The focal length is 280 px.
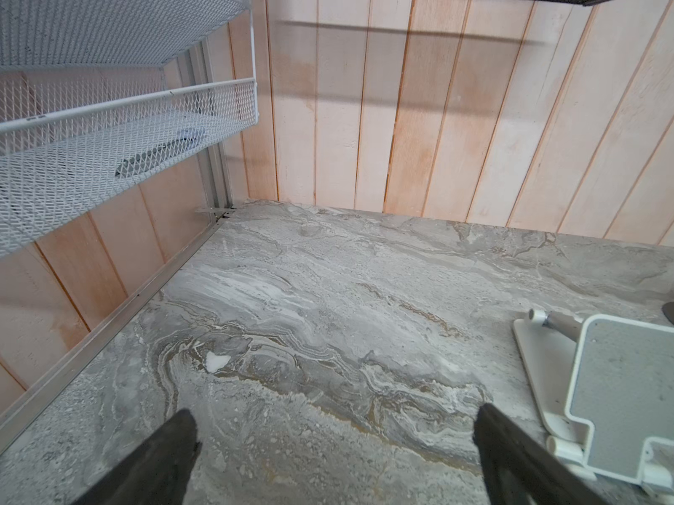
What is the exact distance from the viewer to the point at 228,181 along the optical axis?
495mm

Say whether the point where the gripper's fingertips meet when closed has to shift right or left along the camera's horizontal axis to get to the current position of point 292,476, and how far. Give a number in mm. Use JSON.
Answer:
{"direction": "left", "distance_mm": 27}

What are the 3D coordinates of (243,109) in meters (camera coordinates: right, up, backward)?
(-0.109, 0.155, -0.333)

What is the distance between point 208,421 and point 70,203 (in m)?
0.16

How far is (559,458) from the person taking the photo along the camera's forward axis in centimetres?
18.9

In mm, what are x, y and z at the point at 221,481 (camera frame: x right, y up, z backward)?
(-72, -134, -173)

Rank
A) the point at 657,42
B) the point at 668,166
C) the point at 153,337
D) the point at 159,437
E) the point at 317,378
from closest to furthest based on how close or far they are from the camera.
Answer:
the point at 159,437, the point at 317,378, the point at 153,337, the point at 657,42, the point at 668,166

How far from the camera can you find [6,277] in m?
0.23

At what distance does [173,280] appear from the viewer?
0.32 meters

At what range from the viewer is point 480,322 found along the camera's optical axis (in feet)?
0.95

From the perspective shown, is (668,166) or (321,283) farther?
(668,166)

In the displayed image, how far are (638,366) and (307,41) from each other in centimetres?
46.4

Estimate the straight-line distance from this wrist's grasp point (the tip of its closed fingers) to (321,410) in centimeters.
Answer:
13.2

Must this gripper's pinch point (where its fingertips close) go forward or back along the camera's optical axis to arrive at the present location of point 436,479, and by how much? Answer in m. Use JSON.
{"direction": "forward", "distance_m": 0.087}

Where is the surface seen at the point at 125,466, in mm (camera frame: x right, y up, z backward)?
(-52, -49, -67)

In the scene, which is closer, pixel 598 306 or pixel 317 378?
pixel 317 378

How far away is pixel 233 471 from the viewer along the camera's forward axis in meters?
0.18

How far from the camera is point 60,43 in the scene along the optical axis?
0.705 feet

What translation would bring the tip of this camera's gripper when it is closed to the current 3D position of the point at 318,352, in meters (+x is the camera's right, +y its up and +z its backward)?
(-0.015, -0.030, -0.160)

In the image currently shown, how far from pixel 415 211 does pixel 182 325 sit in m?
0.38

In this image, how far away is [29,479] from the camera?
16.8 cm

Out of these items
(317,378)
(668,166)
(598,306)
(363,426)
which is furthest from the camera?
(668,166)

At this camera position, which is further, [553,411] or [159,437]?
[553,411]

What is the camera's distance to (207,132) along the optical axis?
293mm

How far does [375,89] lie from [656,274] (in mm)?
437

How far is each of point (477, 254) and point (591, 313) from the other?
13.0cm

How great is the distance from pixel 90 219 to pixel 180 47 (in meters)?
0.20
